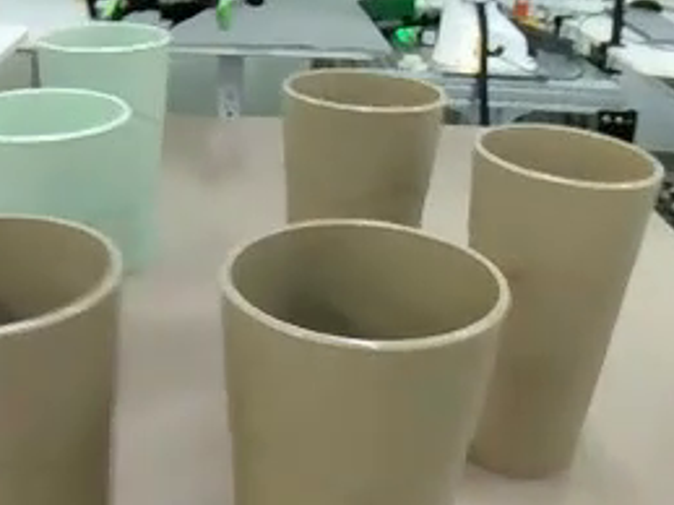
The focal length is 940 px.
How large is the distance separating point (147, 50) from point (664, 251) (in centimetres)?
44.4

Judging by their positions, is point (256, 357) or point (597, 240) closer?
point (256, 357)

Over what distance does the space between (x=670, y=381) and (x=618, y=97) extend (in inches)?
64.92

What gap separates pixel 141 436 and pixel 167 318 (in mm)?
129

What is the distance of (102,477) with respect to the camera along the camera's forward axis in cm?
29.5

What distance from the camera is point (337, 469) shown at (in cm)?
26.2

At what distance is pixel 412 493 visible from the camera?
0.899ft

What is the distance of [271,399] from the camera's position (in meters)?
0.261

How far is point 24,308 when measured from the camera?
0.318 m

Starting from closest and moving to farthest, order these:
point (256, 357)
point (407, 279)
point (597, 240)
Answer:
point (256, 357) → point (407, 279) → point (597, 240)

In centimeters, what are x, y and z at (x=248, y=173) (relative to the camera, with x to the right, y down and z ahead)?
(-7.8, -7.1, 83.7)

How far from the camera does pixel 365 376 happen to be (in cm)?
24.6

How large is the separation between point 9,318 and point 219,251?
1.181 feet

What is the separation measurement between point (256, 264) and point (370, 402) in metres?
0.073

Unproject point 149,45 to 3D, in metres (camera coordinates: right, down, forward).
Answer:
(-0.117, -0.133, 0.584)

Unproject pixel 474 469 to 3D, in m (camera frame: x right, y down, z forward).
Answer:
(0.070, 0.108, 0.461)

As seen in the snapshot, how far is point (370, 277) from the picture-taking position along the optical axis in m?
0.326

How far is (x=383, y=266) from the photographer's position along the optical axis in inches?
12.74

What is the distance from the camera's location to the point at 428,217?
0.766 metres

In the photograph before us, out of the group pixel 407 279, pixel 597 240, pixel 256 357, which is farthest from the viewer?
pixel 597 240

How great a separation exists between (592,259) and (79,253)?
218 mm

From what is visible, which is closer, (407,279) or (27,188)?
(407,279)
